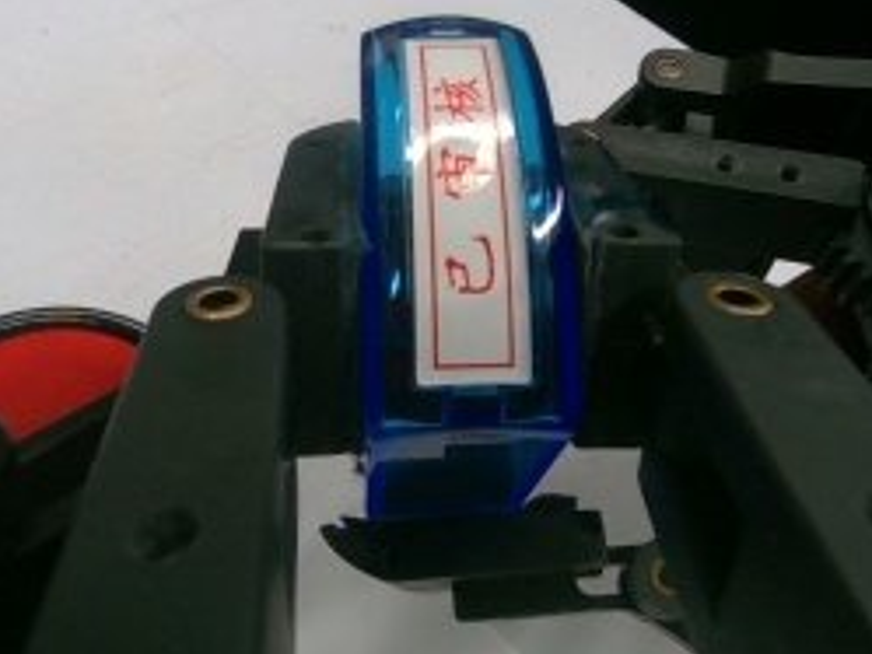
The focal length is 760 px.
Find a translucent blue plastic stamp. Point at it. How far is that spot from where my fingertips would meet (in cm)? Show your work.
Where the fingertips would meet: pixel (433, 205), depth ≈ 10.8 cm
Translucent blue plastic stamp: pixel (467, 264), depth ≈ 9.0 cm
Ahead = object depth - fingertip depth = 9.0 - 10.8 = -1.8 cm
Right of the fingertips ≈ 0.3 cm
Down from the fingertips ≈ 0.8 cm
Straight-line distance = sqrt(ahead^2 + right^2 + down^2) = sqrt((-1.8)^2 + 0.3^2 + 0.8^2) = 2.0 cm
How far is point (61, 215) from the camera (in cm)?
21.1
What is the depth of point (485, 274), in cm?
9.0
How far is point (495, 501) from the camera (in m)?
0.103
